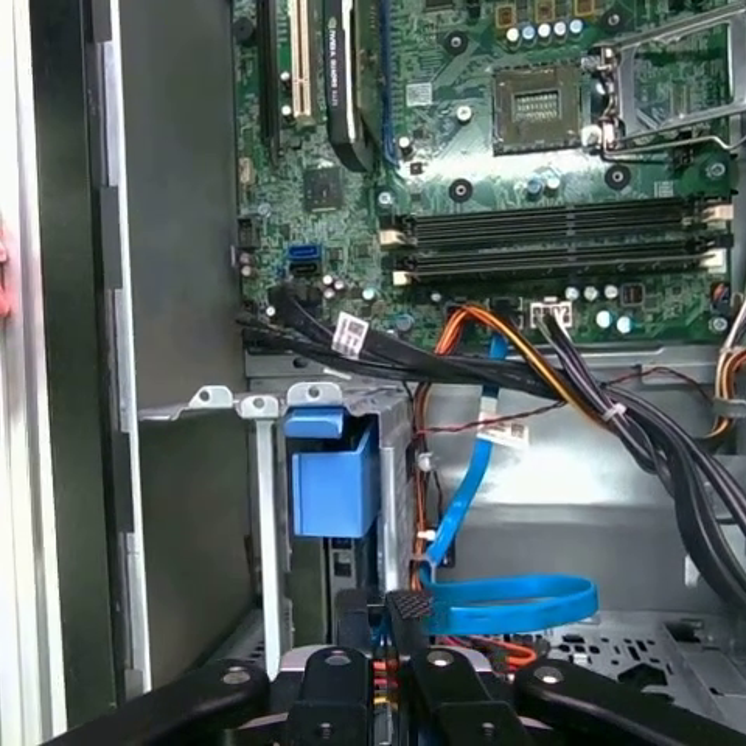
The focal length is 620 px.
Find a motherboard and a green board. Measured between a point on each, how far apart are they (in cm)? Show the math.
Motherboard: pixel (443, 154), depth: about 31.6 cm
Green board: pixel (302, 201), depth: about 33.3 cm
Offset in the image plane: about 7.6 cm
Depth offset = 33.3 - 31.6 = 1.7 cm
Distance = sqrt(offset in the image plane^2 + depth offset^2) = sqrt(7.6^2 + 1.7^2) = 7.8 cm
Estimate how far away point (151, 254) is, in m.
0.23
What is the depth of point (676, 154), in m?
0.29
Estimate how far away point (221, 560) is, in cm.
30.7
